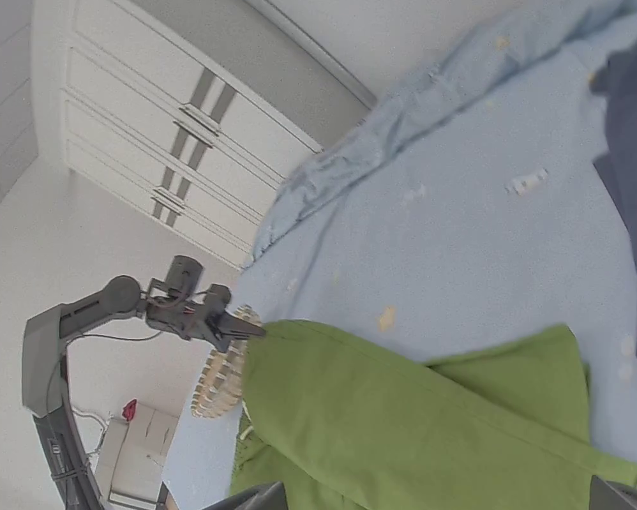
Prompt: The spot at pixel 471,415 is how far from the camera?
Response: 7.7 inches

Prompt: Okay, the spot at pixel 265,195 versus the spot at pixel 397,46: which one's closer to the camera?
Response: the spot at pixel 397,46

Prompt: Say the depth of the spot at pixel 482,493.
Response: 6.1 inches

Prompt: Between the spot at pixel 454,466 and the spot at pixel 616,57, which is at greater depth?
Response: the spot at pixel 616,57

Prompt: Camera-to-spot at pixel 579,168 range?
Response: 10.6 inches

Prompt: Between the spot at pixel 482,493 and the spot at pixel 454,466, how far is it?
Response: 1.1 inches

